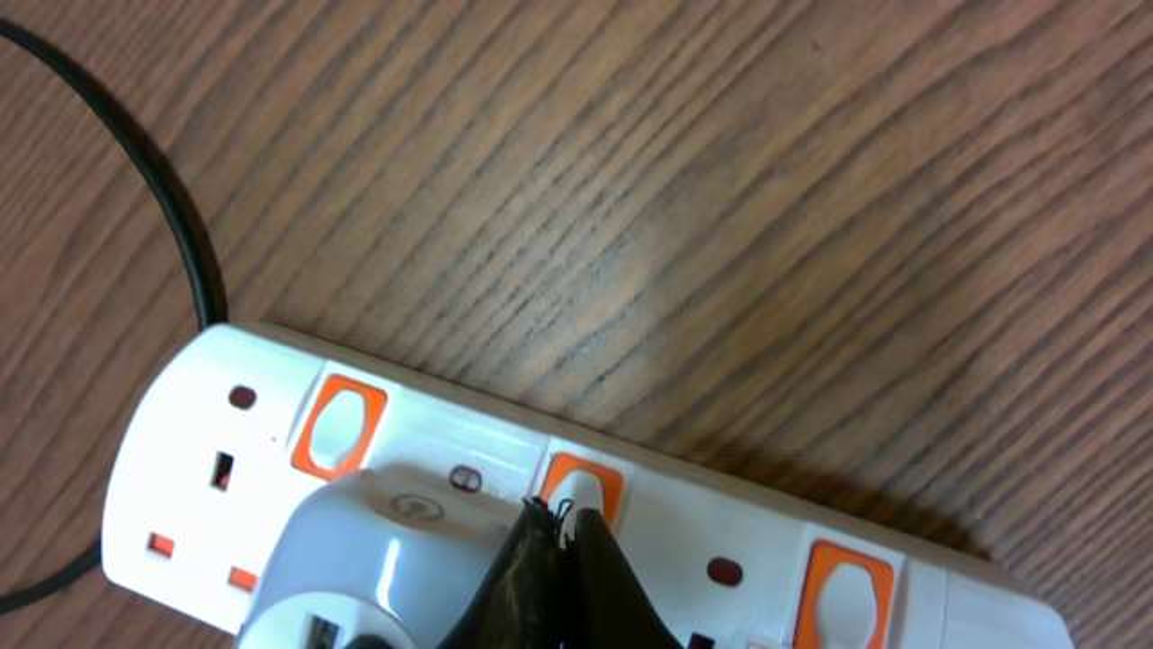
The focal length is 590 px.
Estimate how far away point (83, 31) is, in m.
0.171
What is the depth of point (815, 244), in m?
0.135
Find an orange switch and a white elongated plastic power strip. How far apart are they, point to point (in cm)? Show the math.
Orange switch: at (847, 595), depth ≈ 11.2 cm
White elongated plastic power strip: at (274, 411), depth ≈ 12.9 cm
Gap in the image plane ≈ 12.4 cm
Depth gap = 12.9 − 11.2 = 1.7 cm
Distance = √(gap in the image plane² + depth gap²) = √(12.4² + 1.7²) = 12.5 cm
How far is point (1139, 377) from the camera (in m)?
0.124
